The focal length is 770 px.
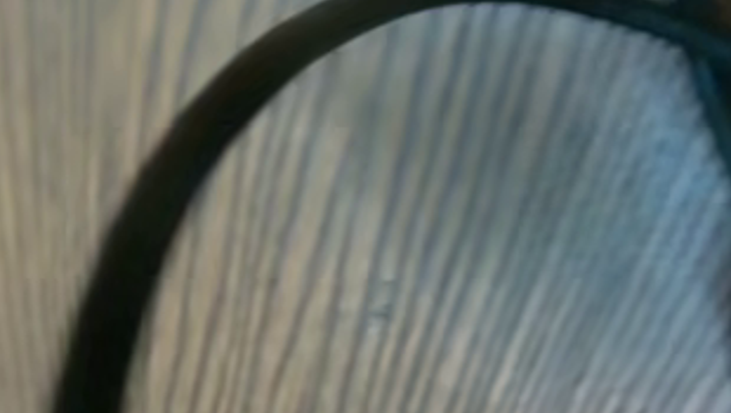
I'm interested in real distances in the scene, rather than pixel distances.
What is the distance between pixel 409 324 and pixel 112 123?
88mm

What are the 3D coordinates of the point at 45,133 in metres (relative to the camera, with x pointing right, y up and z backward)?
(-0.088, 0.021, -0.201)

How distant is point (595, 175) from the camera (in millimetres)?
134

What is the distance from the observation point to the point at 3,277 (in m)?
0.241

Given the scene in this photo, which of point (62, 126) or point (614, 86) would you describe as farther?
point (62, 126)

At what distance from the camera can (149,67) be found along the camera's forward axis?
17.3 centimetres

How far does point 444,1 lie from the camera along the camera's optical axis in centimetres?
13.6

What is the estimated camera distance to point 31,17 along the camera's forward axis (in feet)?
0.614

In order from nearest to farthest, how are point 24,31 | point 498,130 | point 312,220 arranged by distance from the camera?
1. point 498,130
2. point 312,220
3. point 24,31

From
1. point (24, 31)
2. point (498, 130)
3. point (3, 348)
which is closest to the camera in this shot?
point (498, 130)

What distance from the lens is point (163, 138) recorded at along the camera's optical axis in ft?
0.587

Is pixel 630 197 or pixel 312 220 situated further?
pixel 312 220

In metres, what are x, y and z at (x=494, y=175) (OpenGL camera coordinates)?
(0.022, 0.005, -0.143)

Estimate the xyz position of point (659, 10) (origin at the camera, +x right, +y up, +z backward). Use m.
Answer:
(0.041, 0.028, -0.120)

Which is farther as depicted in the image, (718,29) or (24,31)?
(24,31)

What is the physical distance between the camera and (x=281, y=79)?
157 millimetres

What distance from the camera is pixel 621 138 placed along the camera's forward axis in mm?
130

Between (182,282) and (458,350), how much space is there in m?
0.075

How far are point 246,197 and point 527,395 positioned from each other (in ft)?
0.236

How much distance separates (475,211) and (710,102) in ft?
0.137

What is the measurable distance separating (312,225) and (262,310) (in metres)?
0.030

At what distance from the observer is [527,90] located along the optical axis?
0.441 ft
